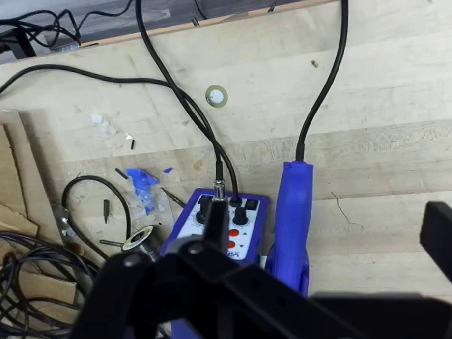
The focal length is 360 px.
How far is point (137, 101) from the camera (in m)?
0.438
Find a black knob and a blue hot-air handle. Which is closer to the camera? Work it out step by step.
Black knob: at (240, 219), depth ≈ 41.5 cm
Blue hot-air handle: at (293, 215), depth ≈ 37.2 cm
Comparison: 37.2 < 41.5
Closer to the camera: blue hot-air handle
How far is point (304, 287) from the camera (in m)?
0.383
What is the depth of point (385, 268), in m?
0.504
